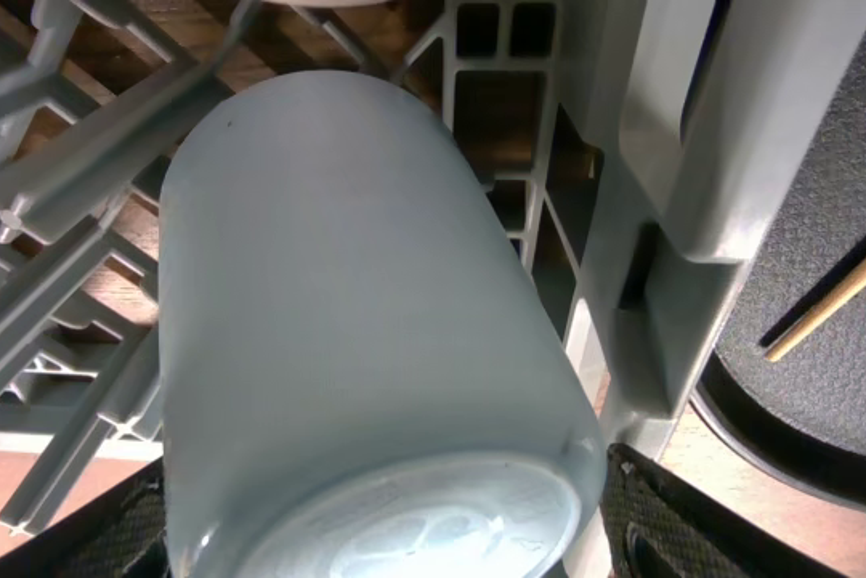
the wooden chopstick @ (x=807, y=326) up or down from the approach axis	down
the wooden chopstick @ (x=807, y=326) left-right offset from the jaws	15.0 cm right
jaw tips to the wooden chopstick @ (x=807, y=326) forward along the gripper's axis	9.4 cm
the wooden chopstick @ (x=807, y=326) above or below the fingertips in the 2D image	above
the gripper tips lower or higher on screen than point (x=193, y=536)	higher
